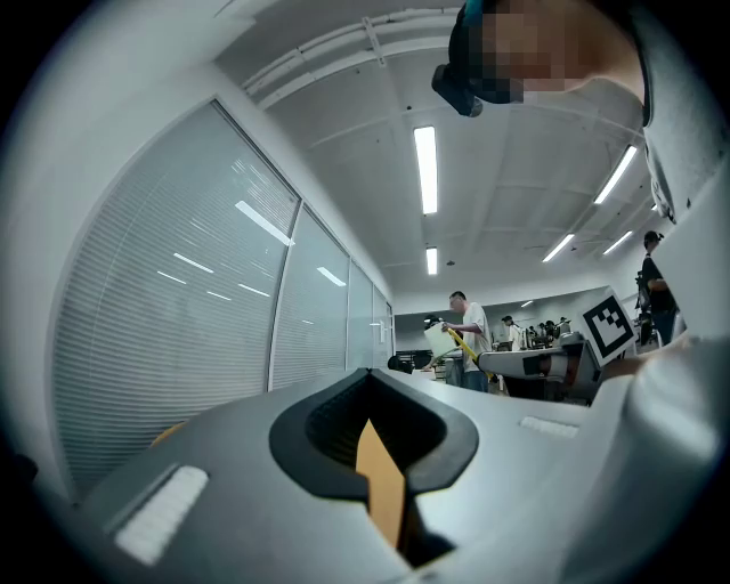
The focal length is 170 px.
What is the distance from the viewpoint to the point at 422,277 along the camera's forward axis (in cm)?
485.0

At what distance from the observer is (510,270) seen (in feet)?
13.752

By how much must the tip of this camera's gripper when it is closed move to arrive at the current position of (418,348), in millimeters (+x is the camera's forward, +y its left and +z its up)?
(4956, -1599, -1792)

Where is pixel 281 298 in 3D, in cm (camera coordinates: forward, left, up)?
(110.1, 57.8, -6.2)

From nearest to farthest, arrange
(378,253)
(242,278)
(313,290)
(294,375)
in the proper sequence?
(242,278), (294,375), (313,290), (378,253)

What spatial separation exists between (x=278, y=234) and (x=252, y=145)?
2.244 feet

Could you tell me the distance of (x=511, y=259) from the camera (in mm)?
4248

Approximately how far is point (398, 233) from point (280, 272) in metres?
2.921

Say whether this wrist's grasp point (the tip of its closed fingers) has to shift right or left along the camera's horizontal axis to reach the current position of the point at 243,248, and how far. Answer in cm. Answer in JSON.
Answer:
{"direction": "left", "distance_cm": 71.9}

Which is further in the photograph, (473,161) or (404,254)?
(404,254)

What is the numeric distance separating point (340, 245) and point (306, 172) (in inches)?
35.73

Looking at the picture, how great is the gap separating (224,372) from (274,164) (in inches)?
55.57

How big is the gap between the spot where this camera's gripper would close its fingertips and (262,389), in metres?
1.126

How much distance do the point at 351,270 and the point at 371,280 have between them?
0.814 m

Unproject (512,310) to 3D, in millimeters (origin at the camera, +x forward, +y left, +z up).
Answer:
(5047, -5231, -777)

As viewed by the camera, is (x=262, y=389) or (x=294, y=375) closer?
(x=262, y=389)

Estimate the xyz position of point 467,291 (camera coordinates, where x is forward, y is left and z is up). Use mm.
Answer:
(4420, -2821, -64)

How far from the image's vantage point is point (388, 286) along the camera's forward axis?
4.489 meters

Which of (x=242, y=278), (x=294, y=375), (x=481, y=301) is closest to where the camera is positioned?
(x=242, y=278)

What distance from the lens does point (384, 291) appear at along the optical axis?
4.031m

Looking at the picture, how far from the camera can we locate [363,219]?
305.4 centimetres

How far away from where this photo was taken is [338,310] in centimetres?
186.3

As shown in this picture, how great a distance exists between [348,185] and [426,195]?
1.259 m

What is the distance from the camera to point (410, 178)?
2380 millimetres

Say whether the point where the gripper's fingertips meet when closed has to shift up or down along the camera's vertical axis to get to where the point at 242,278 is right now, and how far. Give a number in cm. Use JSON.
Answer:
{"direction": "up", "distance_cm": 11.1}

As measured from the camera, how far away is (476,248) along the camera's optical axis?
4067 mm

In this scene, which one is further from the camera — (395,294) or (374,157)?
(395,294)
